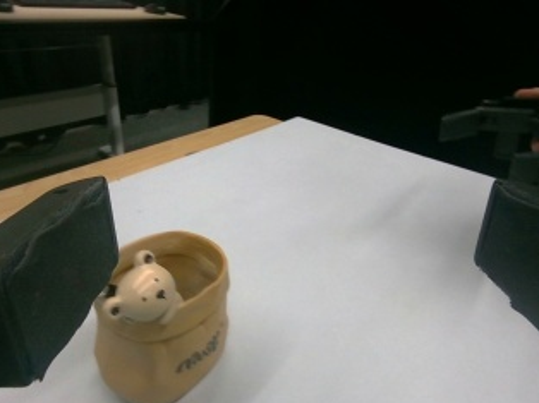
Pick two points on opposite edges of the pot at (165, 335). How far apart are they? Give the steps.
Real size ≈ 7.6 cm
Edge pixels: (96, 319), (227, 319)
Size in pixels = 227 - 96 = 131 px
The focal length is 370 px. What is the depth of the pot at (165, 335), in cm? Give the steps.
Depth = focal length × real size / size in pixels = 370 × 7.6 / 131 = 21.5 cm
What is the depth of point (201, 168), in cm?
51.2
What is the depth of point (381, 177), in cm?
53.9
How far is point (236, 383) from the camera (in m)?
0.245
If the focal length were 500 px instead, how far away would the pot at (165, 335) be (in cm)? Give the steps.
Depth = focal length × real size / size in pixels = 500 × 7.6 / 131 = 29.0 cm
